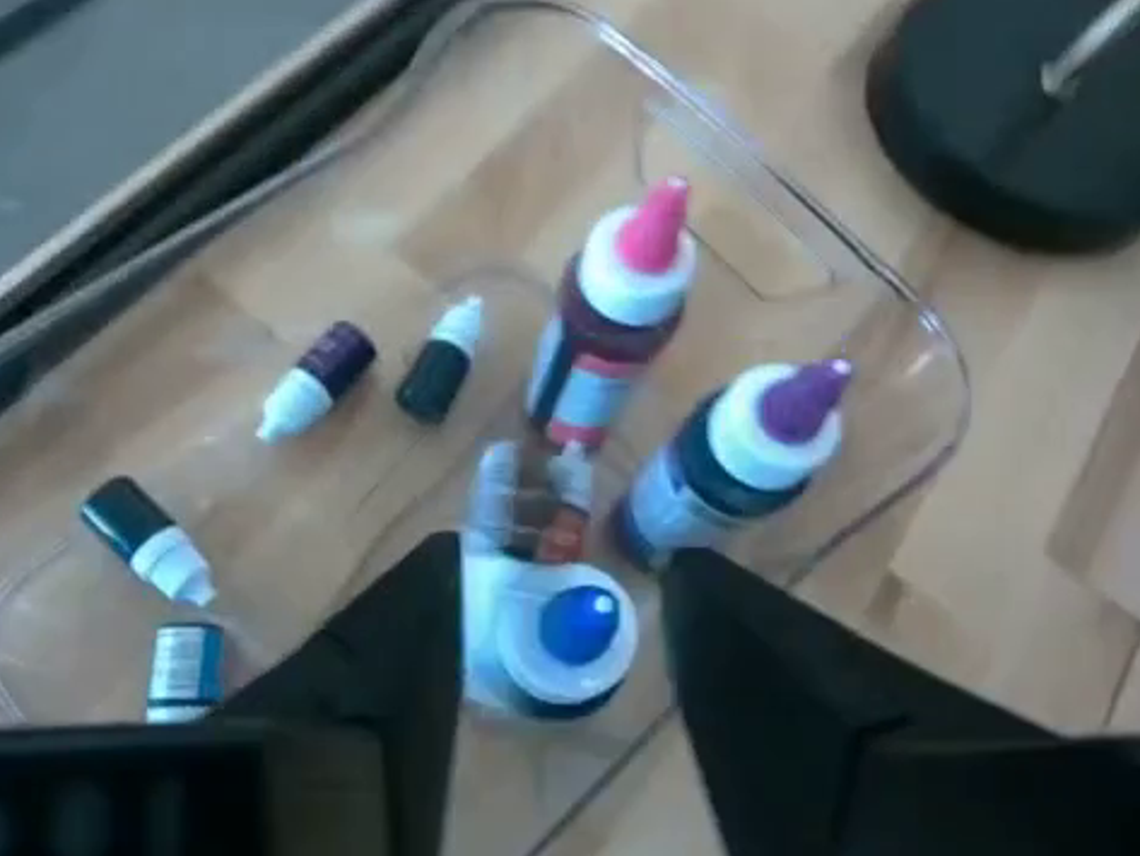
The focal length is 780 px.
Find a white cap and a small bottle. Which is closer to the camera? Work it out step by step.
White cap: at (297, 401), depth ≈ 26.1 cm
Small bottle: at (630, 271), depth ≈ 18.5 cm
Comparison: 18.5 < 26.1
Answer: small bottle
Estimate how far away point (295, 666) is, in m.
0.068
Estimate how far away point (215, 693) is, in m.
0.230
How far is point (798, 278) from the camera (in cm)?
32.0
